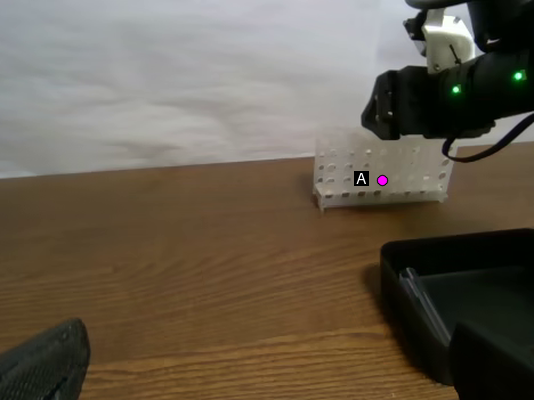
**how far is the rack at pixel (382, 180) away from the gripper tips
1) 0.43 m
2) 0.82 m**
1

